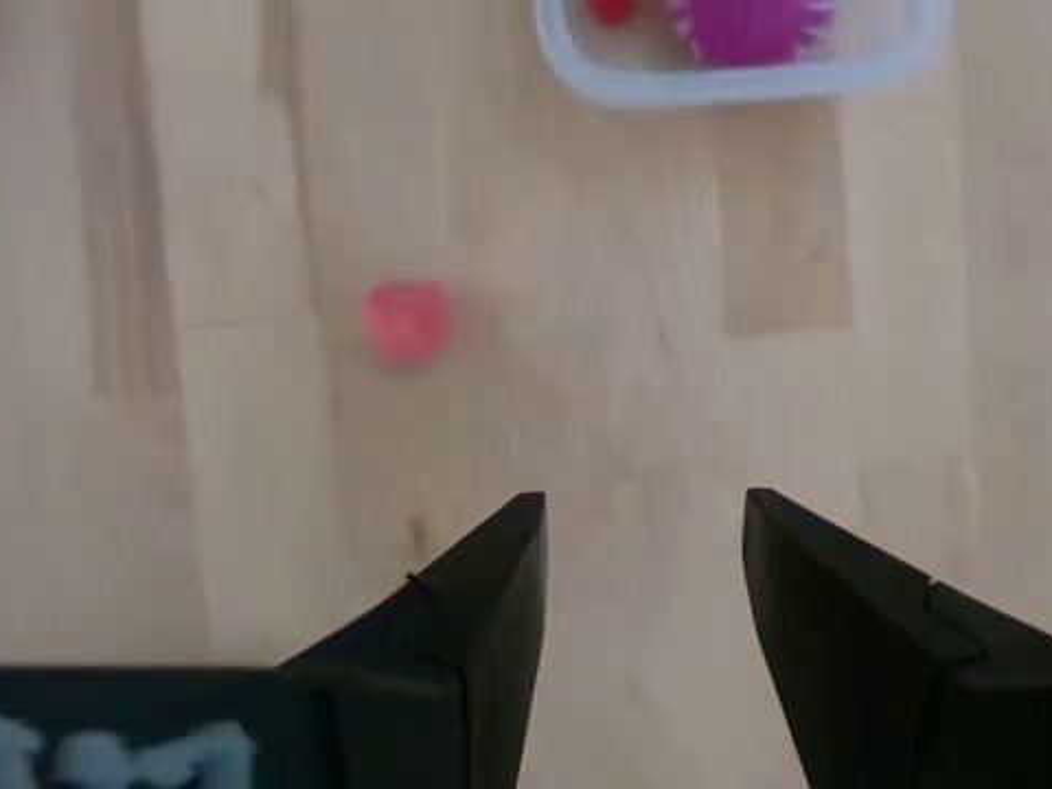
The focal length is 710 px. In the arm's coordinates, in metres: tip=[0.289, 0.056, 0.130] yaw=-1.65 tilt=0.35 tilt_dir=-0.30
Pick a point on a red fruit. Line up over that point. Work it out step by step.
Red fruit: pixel (408, 305)
Where the gripper would land: (574, 443)
Gap right in the image ≈ -0.057 m
Gap up in the image ≈ 0.047 m
Image right, in the arm's axes = (cos(yaw), sin(yaw)) = (cos(-1.65), sin(-1.65)) = (-0.079, -0.997)
Image up, in the arm's axes = (-sin(yaw), cos(yaw)) = (0.997, -0.079)
Move = gap right × image right + gap up × image up = -0.057 × (-0.079, -0.997) + 0.047 × (0.997, -0.079) = (0.051, 0.053) m
New position = tip + move = (0.289, 0.056) + (0.051, 0.053) = (0.340, 0.109) m
Length of the move = √(0.051² + 0.053²) = 0.074 m
Lined up to begin with (within 0.02 m)? 0.074 ≥ 0.02, so no
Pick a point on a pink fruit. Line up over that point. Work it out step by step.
Pink fruit: pixel (739, 31)
Where the gripper would land: (574, 443)
Gap right in the image ≈ 0.047 m
Gap up in the image ≈ 0.127 m
Image right, in the arm's axes = (cos(yaw), sin(yaw)) = (cos(-1.65), sin(-1.65)) = (-0.079, -0.997)
Image up, in the arm's axes = (-sin(yaw), cos(yaw)) = (0.997, -0.079)
Move = gap right × image right + gap up × image up = 0.047 × (-0.079, -0.997) + 0.127 × (0.997, -0.079) = (0.123, -0.057) m
New position = tip + move = (0.289, 0.056) + (0.123, -0.057) = (0.412, -0.001) m
Length of the move = √(0.123² + (-0.057)²) = 0.136 m
Lined up to begin with (within 0.02 m)? 0.136 ≥ 0.02, so no
